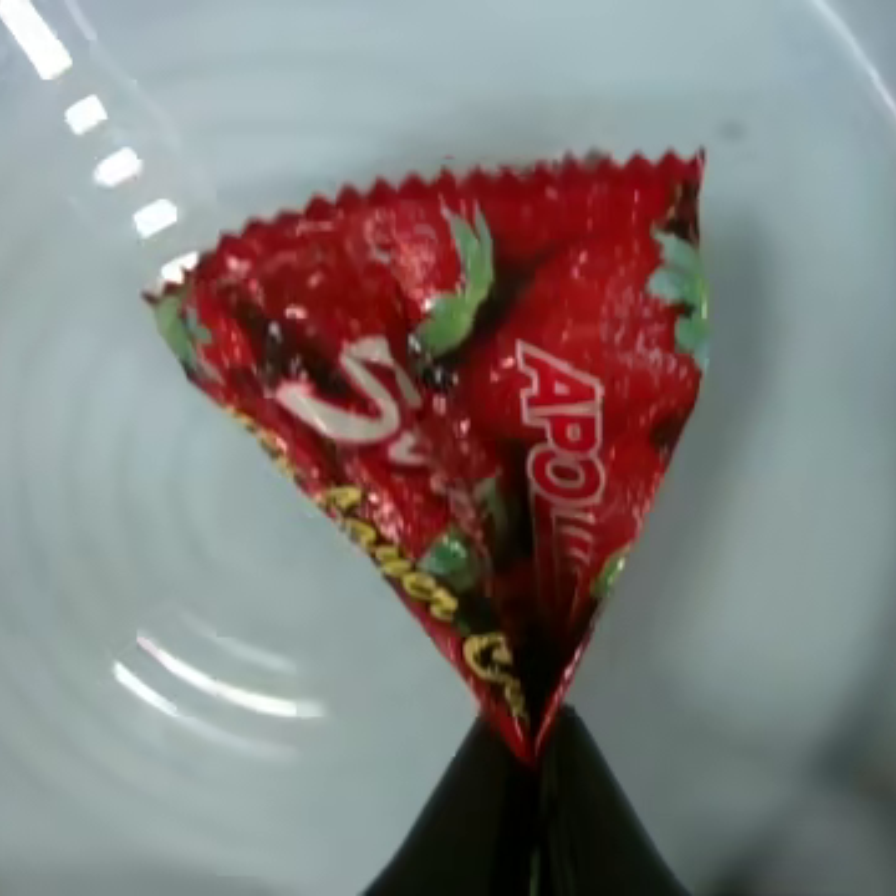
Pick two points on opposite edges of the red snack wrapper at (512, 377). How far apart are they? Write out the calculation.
True size ≈ 4.7 cm
Edge pixels: (341, 527), (698, 217)
Size in pixels = √((698 − 341)² + (527 − 217)²) = 473 px
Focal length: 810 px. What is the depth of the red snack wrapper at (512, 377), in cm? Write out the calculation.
Distance from the camera = focal length × true size ÷ size in pixels = 810 × 4.7 ÷ 473 = 8.0 cm
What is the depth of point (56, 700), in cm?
11.0
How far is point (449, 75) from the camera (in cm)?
9.4
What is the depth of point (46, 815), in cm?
11.3
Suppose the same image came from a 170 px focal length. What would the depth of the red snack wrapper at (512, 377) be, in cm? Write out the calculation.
Distance from the camera = focal length × true size ÷ size in pixels = 170 × 4.7 ÷ 473 = 1.7 cm
